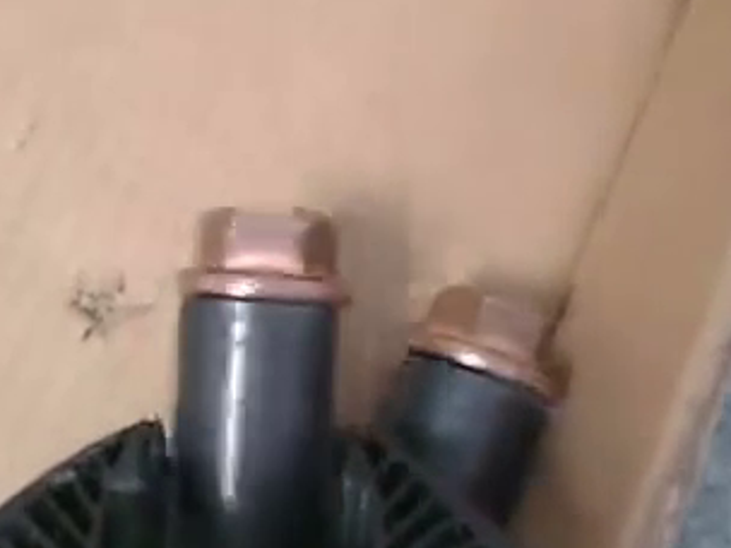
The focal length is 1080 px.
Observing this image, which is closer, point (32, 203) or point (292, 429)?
point (292, 429)

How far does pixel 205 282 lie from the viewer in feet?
0.38

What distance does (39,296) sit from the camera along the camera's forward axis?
13.8 cm

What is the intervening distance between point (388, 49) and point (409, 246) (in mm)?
28

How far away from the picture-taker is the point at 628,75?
0.498ft

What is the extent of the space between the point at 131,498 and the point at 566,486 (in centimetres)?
4.6

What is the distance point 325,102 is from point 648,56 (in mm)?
44

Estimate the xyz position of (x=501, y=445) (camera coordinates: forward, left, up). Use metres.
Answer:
(0.124, -0.015, -0.020)

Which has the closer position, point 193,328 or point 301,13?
point 193,328

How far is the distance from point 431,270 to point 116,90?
0.05m

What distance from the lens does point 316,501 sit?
11.6cm

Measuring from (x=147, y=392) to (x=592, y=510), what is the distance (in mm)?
58

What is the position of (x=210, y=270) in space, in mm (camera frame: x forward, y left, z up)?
(116, 17, 0)

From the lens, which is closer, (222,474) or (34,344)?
(222,474)

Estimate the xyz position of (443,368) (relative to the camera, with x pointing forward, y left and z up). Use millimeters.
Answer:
(124, -9, -11)

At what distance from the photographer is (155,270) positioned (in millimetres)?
140

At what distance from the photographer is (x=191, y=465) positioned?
11.4 cm

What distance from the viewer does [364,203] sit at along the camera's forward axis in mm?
145

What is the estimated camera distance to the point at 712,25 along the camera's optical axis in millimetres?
139

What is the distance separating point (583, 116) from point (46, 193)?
7.3cm

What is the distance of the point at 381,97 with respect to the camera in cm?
14.8
